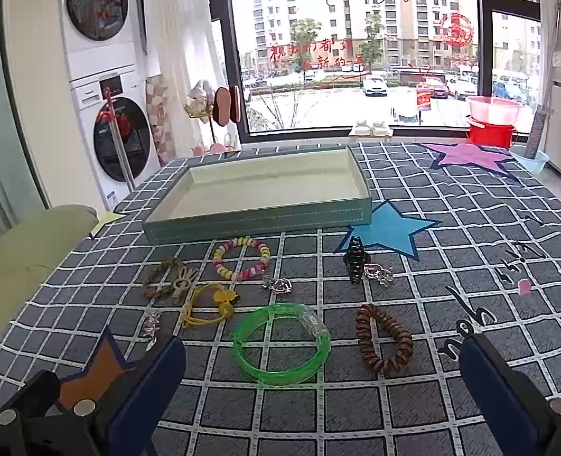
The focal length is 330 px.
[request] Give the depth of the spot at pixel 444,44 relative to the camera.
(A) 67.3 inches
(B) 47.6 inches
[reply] (A)
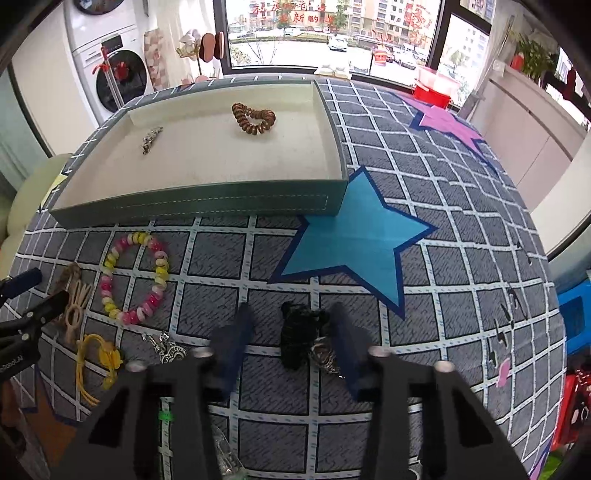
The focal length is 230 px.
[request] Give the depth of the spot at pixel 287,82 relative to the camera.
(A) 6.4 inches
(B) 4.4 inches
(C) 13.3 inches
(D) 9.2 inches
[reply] (D)
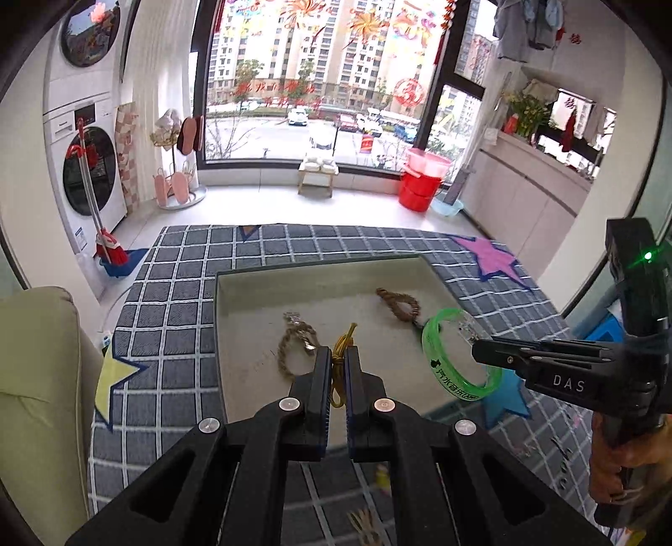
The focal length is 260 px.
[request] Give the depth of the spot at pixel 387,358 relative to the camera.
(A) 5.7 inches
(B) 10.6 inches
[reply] (B)
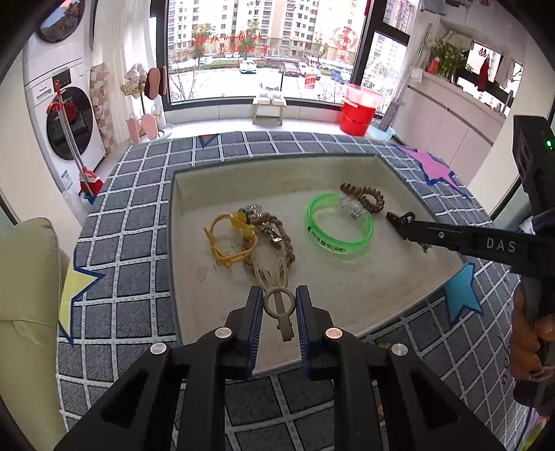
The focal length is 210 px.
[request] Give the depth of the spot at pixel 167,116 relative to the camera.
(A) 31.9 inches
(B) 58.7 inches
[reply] (B)
